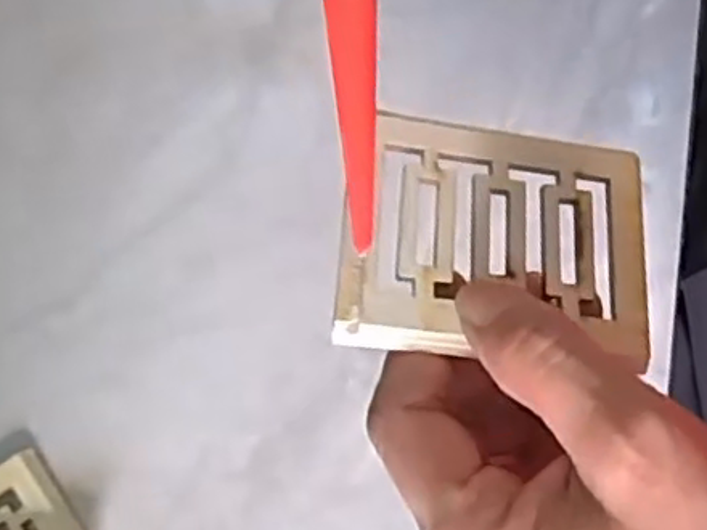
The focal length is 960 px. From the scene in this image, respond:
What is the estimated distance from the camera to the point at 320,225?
0.409 m

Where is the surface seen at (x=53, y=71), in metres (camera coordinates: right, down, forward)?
(-0.129, -0.085, 0.444)

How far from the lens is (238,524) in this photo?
387mm

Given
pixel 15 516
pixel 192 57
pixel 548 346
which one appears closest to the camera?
pixel 548 346

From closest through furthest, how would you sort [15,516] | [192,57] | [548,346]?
[548,346]
[15,516]
[192,57]

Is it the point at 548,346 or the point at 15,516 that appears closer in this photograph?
the point at 548,346

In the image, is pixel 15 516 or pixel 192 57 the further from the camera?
pixel 192 57

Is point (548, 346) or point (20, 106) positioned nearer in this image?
point (548, 346)

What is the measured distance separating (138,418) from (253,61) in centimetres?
15.8

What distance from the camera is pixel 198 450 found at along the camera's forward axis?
0.397 metres

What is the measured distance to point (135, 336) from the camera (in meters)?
0.411

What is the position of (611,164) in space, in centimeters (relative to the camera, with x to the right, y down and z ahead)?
(7.2, -2.8, 26.1)

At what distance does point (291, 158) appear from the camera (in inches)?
16.46

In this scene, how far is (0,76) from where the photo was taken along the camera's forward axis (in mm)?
452

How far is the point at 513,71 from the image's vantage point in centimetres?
41.5

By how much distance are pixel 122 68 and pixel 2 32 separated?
0.059 meters

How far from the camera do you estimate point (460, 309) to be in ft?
0.765

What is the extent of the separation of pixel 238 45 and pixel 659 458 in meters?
0.296

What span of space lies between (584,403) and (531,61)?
24.3cm

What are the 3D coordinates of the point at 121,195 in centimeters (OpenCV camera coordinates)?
(-9.6, -3.0, 42.6)

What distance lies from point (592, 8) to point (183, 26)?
0.589 feet

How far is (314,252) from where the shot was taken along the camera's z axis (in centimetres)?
40.8

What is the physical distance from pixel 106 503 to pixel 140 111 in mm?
163
